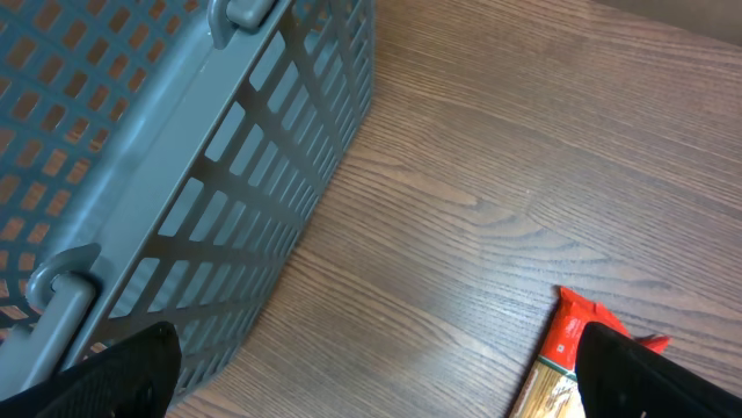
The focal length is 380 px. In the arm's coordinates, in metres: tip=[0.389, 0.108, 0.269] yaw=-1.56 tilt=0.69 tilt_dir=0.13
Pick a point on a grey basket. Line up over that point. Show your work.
Grey basket: pixel (181, 116)
Spot straight below the gripper: (398, 310)
Offset right in the picture ≈ -0.072 m
Offset up in the picture ≈ 0.076 m
Picture right, in the arm's axes = (cos(yaw), sin(yaw)) = (cos(-1.56), sin(-1.56)) = (0.011, -1.000)
Picture up, in the arm's axes = (-sin(yaw), cos(yaw)) = (1.000, 0.011)
Move = offset right · picture right + offset up · picture up = -0.072 · (0.011, -1.000) + 0.076 · (1.000, 0.011) = (0.075, 0.073) m
Goal = tip + move = (0.389, 0.108) + (0.075, 0.073) = (0.464, 0.181) m
Distance to move = √(0.075² + 0.073²) = 0.105 m
Lined up to begin with (within 0.02 m)? 0.105 ≥ 0.02, so no
